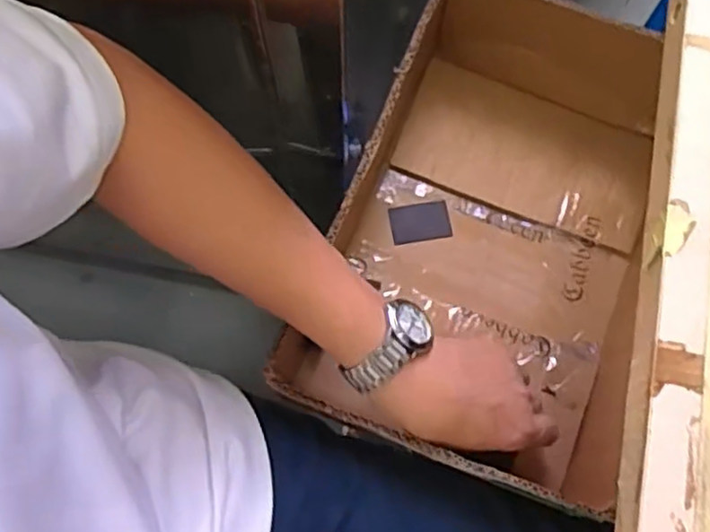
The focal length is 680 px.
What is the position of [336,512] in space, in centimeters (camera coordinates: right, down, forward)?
(-1.2, 16.8, 46.2)

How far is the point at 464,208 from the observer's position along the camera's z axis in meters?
0.623

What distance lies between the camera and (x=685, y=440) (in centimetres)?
27.2

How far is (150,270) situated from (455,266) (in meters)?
0.629

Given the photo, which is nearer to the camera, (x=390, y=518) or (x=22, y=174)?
(x=22, y=174)

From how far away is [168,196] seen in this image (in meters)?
0.383

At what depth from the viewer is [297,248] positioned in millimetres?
421

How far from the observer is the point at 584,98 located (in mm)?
615

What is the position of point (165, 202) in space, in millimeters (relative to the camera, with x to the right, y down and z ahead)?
(-104, -35, 386)

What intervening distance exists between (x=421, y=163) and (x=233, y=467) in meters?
0.324

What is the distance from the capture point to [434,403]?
0.451 metres

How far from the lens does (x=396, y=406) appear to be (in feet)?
1.498

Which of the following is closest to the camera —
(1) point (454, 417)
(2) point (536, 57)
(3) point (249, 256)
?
(3) point (249, 256)

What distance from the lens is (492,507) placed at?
505 millimetres

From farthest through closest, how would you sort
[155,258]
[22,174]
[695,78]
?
[155,258]
[695,78]
[22,174]

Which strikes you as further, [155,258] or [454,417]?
[155,258]

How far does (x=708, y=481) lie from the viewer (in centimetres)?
26.6

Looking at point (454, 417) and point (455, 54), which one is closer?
point (454, 417)

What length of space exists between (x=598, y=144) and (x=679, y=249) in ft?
1.176

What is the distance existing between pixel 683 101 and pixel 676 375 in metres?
0.133

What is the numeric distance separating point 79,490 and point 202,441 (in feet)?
0.473

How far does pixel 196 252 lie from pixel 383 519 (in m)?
0.227

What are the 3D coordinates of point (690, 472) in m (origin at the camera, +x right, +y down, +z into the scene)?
(0.137, 0.084, 0.268)
